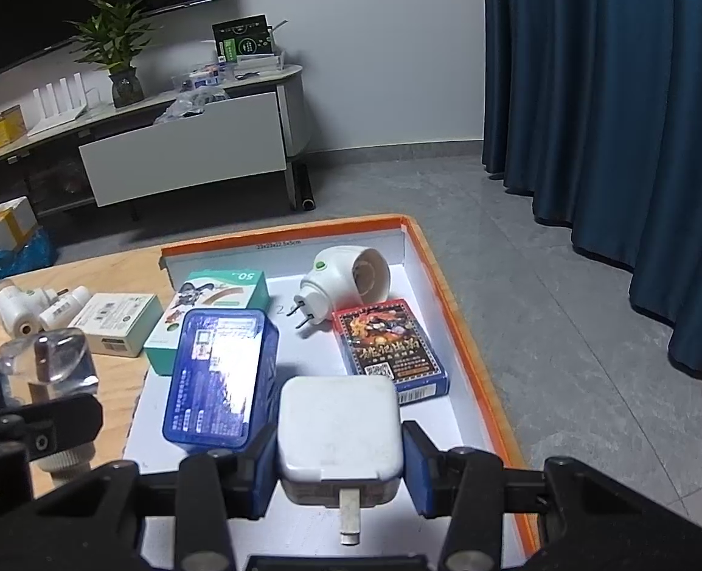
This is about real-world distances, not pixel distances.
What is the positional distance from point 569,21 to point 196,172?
43.49 inches

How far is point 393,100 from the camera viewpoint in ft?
5.274

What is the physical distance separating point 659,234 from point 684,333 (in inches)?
8.76

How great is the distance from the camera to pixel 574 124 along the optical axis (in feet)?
3.596

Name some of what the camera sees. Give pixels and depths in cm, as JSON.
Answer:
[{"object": "card pack", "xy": [387, 350], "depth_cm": 30.2}, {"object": "white square charger", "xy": [339, 426], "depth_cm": 12.8}, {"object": "blue box", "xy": [222, 375], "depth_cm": 25.5}]

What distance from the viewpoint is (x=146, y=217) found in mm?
1525

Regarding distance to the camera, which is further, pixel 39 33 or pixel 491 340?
pixel 39 33

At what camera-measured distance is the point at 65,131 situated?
117.7 centimetres

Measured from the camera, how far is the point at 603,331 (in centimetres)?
88.9

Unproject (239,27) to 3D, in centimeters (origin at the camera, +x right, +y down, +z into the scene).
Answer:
(-36.5, -87.8, 132.2)

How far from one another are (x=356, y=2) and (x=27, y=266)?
4.597ft

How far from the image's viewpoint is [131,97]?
50.04 inches

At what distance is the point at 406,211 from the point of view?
1.388 meters

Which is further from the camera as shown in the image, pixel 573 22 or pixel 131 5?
pixel 131 5

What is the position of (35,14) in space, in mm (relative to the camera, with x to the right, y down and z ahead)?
(-1103, -1005, 1112)

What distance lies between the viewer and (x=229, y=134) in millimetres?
1173

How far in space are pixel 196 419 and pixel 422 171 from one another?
153.7cm

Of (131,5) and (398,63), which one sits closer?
(131,5)
